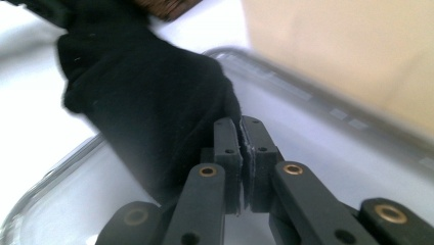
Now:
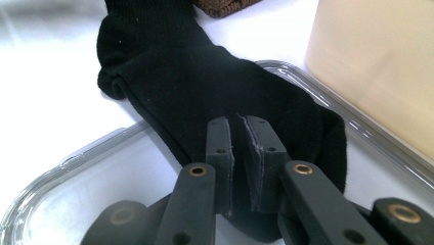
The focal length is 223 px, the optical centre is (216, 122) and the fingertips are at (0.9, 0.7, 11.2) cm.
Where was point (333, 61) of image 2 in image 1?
[266, 34]
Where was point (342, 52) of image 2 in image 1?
[268, 23]
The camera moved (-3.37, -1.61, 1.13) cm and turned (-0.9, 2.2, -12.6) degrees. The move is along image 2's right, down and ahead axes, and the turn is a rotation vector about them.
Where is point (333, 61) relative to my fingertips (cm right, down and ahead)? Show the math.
Same point in image 1: (266, 34)
Lens distortion: small
Without the rotation = (266, 34) rotated by (0.9, -2.2, 12.6) degrees = (276, 43)
Shift in x = 276 - 333 = -57 px
Pixels from centre = 276 - 216 = 60 px
Depth = (focal length · move right - pixels from centre · move ahead) / shift = (223 · (-3.37) - 60 · 1.13) / (-57) = (-751.51 - 67.8) / (-57) = -819.31 / (-57) = 14.4 cm
Right of the camera = (x - centre x) · depth / focal length = (333 - 216) · 14.4 / 223 = 7.6 cm
Down from the camera = (y - centre y) · depth / focal length = (61 - 122) · 14.4 / 223 = -3.9 cm
From the fingertips = (right, down, depth) - fingertips = (7.6, -3.9, 14.4) - (0.9, 0.7, 11.2) = (6.7, -4.6, 3.2) cm
Is that point where the fingertips would close? no
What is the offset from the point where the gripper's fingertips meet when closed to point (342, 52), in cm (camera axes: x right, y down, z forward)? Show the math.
Same point in image 1: (268, 23)
Lens distortion: small
Without the rotation = (268, 23) rotated by (0.9, -2.2, 12.6) degrees = (280, 33)
Shift in x = 280 - 342 = -62 px
Pixels from centre = 280 - 216 = 64 px
Depth = (focal length · move right - pixels from centre · move ahead) / shift = (223 · (-3.37) - 64 · 1.13) / (-62) = (-751.51 - 72.32) / (-62) = -823.83 / (-62) = 13.3 cm
Right of the camera = (x - centre x) · depth / focal length = (342 - 216) · 13.3 / 223 = 7.5 cm
Down from the camera = (y - centre y) · depth / focal length = (52 - 122) · 13.3 / 223 = -4.2 cm
From the fingertips = (right, down, depth) - fingertips = (7.5, -4.2, 13.3) - (0.9, 0.7, 11.2) = (6.6, -4.9, 2.1) cm
Is that point where the fingertips would close? no
